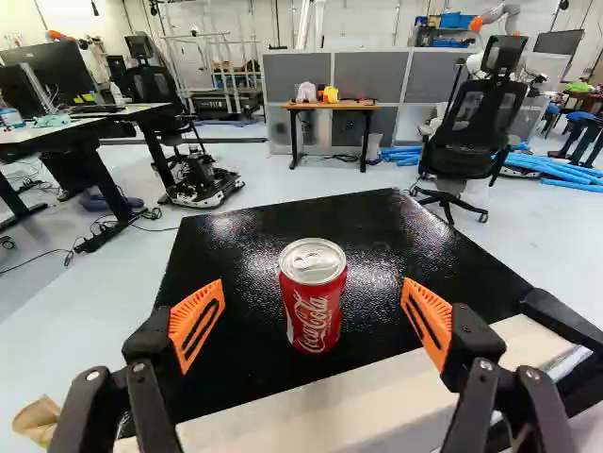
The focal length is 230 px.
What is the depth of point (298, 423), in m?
0.178
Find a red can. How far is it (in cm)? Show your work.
Position in the image: (313, 316)
Endpoints: (281, 295), (342, 295)
Span in the image = 342 - 281 = 61 px
True span ≈ 5.1 cm
Distance from the camera = focal length × true span / span in the image = 230 × 5.1 / 61 = 19.2 cm
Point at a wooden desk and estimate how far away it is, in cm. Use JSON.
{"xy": [339, 106], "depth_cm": 227.5}
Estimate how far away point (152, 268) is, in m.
1.447
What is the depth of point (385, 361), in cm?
21.6
